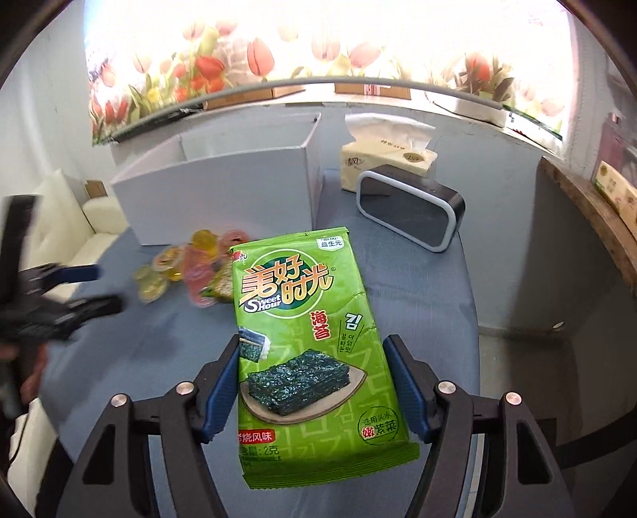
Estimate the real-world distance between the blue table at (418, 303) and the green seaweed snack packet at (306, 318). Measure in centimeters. 15.5 cm
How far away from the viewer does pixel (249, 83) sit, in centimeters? 41.1 cm
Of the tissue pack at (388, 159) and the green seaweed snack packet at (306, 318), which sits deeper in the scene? The tissue pack
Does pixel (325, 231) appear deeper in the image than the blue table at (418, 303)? No
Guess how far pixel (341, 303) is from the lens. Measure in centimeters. 12.0 cm
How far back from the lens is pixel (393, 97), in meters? 0.505 m
